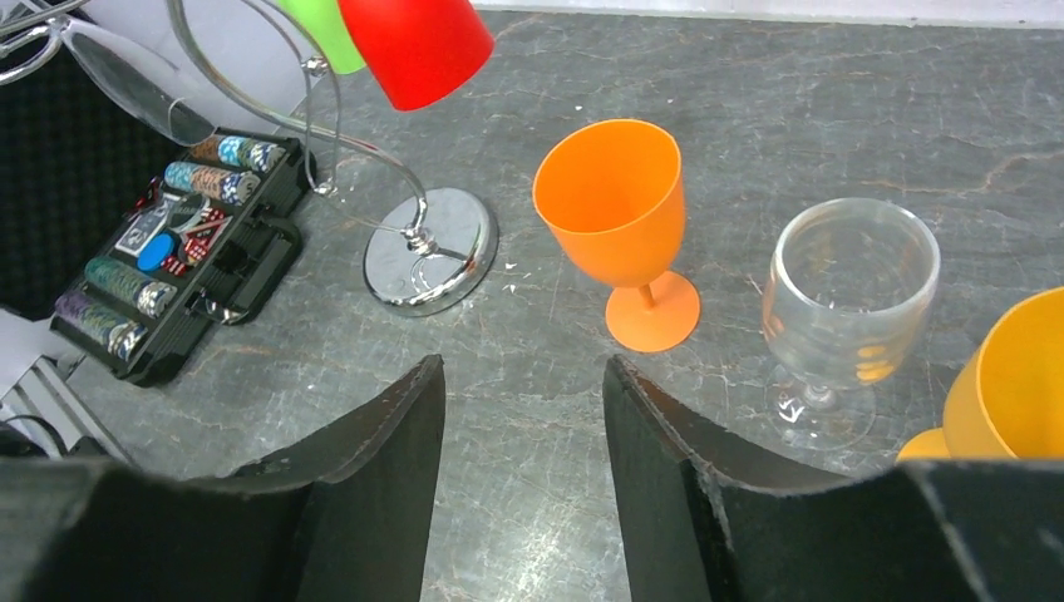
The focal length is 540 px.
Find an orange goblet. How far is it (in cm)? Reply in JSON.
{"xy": [607, 187], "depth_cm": 34.9}
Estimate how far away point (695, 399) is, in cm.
39.0
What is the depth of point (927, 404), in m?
0.337
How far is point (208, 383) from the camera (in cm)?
58.1
